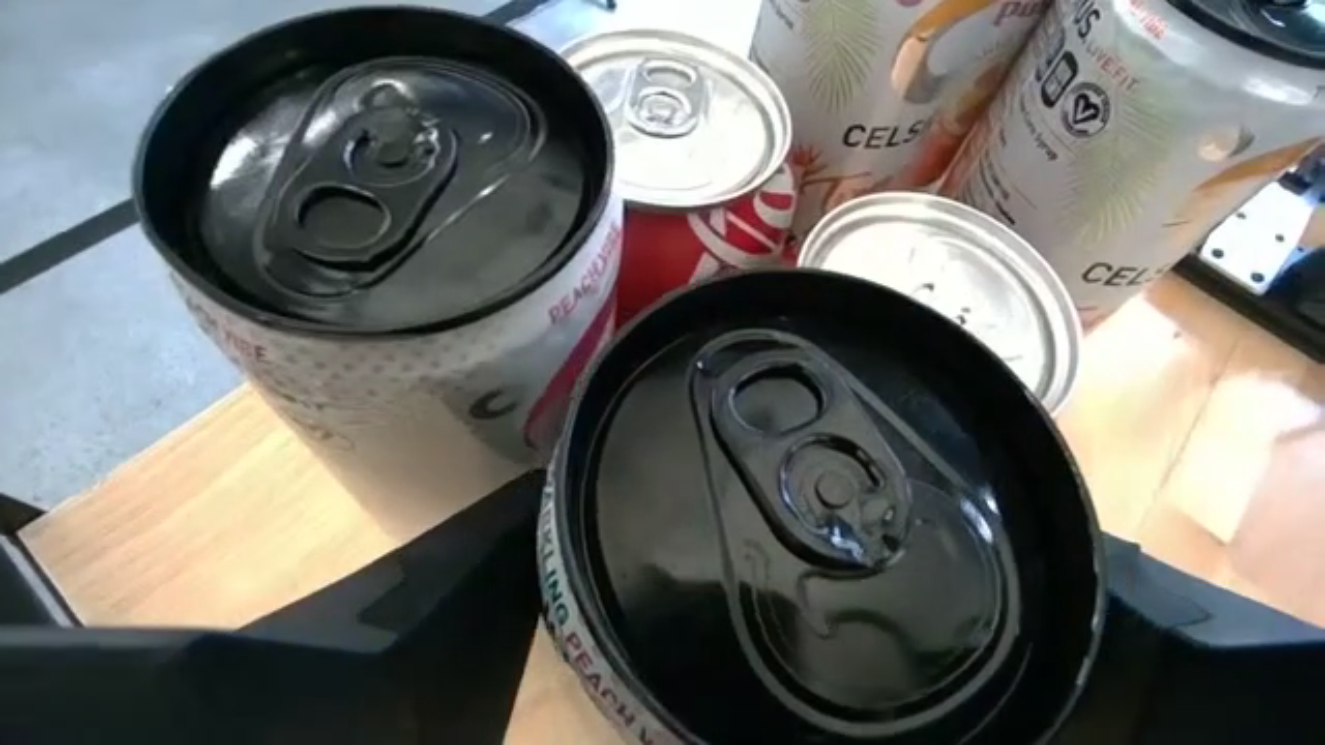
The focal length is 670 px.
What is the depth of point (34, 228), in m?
1.359
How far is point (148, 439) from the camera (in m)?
1.154
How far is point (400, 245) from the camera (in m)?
0.073
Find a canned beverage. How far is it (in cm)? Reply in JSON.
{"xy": [899, 239], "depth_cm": 12.8}
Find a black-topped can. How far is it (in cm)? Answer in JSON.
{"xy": [379, 207], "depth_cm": 7.4}
